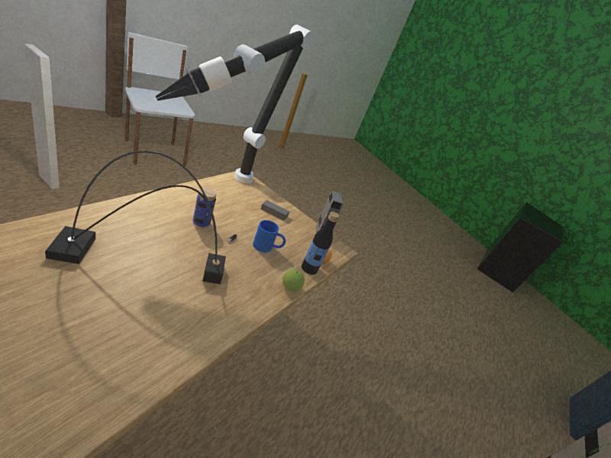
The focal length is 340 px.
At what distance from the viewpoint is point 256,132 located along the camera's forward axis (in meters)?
1.363

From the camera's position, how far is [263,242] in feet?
3.722

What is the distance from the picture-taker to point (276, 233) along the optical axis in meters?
1.128

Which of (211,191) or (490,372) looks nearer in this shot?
(211,191)

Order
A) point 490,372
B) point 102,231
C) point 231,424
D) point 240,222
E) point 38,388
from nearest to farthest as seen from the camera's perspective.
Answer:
1. point 38,388
2. point 102,231
3. point 240,222
4. point 231,424
5. point 490,372

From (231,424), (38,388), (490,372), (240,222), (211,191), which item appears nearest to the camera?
(38,388)

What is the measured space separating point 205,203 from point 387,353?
4.877ft

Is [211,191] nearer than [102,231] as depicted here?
No

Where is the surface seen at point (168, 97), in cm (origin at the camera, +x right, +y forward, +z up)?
(-37.7, 94.7, 36.3)

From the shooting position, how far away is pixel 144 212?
1.119 meters

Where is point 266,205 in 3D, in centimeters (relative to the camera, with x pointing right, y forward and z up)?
(-15.1, 134.4, 9.1)

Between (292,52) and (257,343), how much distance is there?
1.370 meters

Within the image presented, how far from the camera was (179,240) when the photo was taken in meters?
1.071

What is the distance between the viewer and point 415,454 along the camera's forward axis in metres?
1.607

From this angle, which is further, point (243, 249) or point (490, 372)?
point (490, 372)

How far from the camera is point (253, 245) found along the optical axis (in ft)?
3.832

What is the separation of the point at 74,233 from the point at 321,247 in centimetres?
69.0

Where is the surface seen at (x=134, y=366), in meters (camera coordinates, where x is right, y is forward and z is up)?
(-0.364, 0.729, -0.291)

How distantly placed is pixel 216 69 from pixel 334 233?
2066 millimetres

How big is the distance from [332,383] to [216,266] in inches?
43.60

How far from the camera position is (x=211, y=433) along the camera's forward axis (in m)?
1.391

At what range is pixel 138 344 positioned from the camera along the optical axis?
0.769 m

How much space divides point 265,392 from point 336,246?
805 mm
